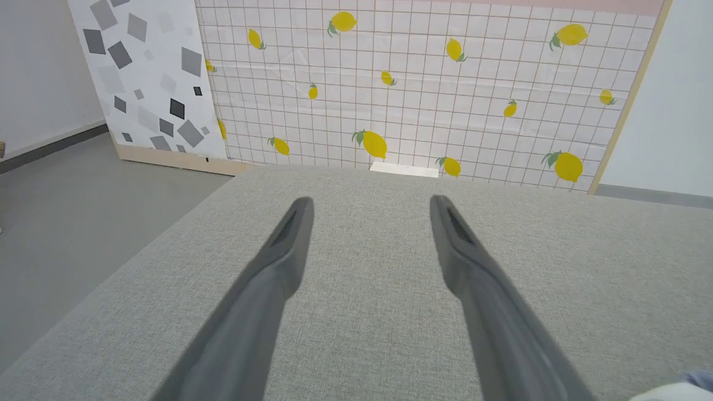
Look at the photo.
Q1. Nearer to camera: the spot at pixel <42, 1>, or the spot at pixel <151, 290>?
A1. spot at pixel <151, 290>

Q2. How much distance separates the camera from the spot at pixel <226, 250> in cm? No need to be exact.
A2. 31

Q3. State how much farther from the camera the spot at pixel <106, 86> is than the spot at pixel <312, 96>. [cm] No need to be exact.
A3. 17

Q4. How far is the spot at pixel <424, 303> from the spot at pixel <151, 290> in cm? No need to be exact.
A4. 24

Q5. closest to cam between the spot at pixel <613, 106> and the spot at pixel <424, 303>?
A5. spot at pixel <424, 303>

Q6. how far apart the spot at pixel <613, 106> and the spot at pixel <312, 96>
[cm] No need to be exact.
A6. 86

Q7. How far from the spot at pixel <42, 1> is the spot at pixel <106, 86> in cm? No need to be exact.
A7. 39

